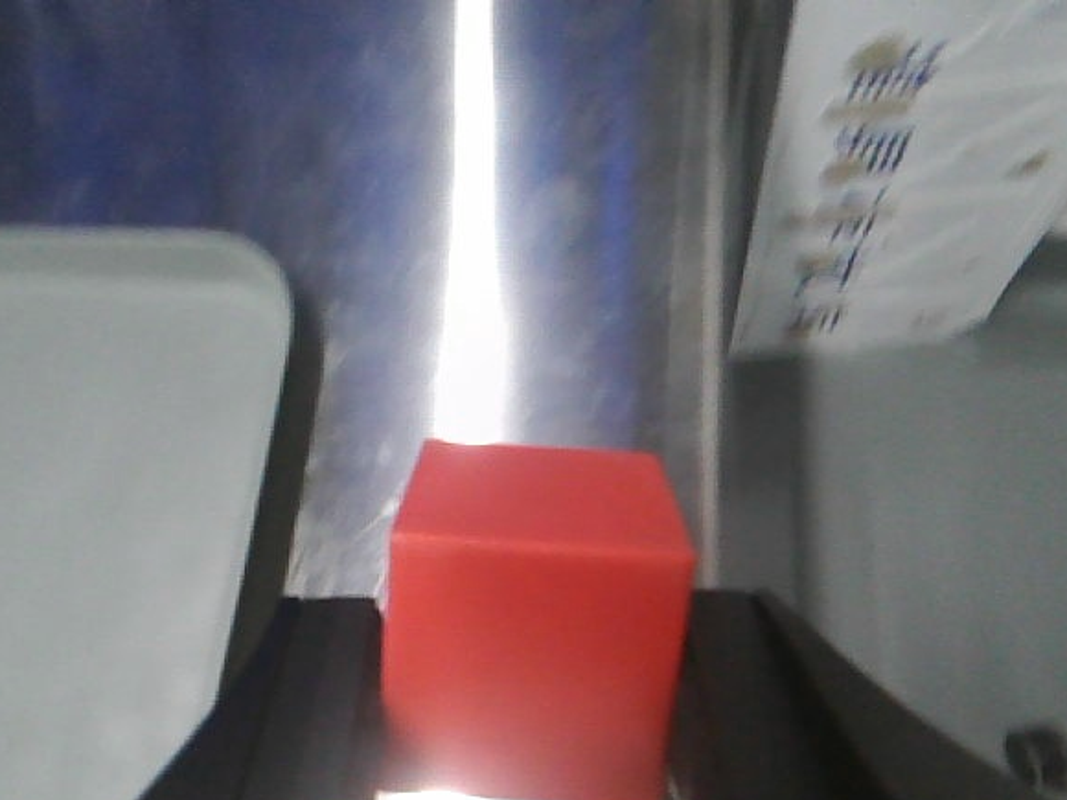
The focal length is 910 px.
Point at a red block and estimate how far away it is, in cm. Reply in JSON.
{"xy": [543, 561], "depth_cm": 9.6}
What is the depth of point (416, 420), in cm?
26.9
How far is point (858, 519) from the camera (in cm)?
96.1
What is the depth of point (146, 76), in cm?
32.8
